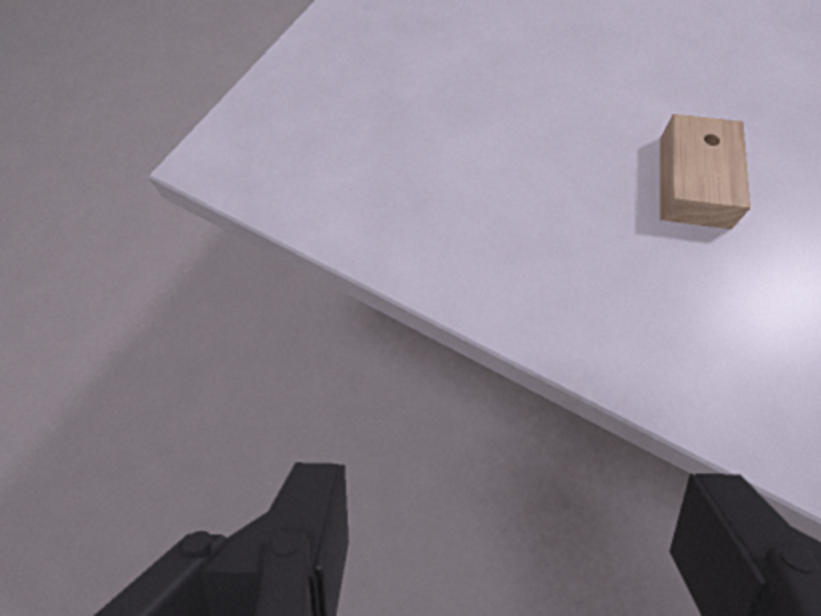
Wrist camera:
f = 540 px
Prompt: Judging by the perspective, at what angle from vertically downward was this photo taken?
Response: 25 deg

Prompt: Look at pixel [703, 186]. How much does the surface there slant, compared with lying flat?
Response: 0 deg

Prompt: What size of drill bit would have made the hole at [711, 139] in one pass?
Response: 0.01 m

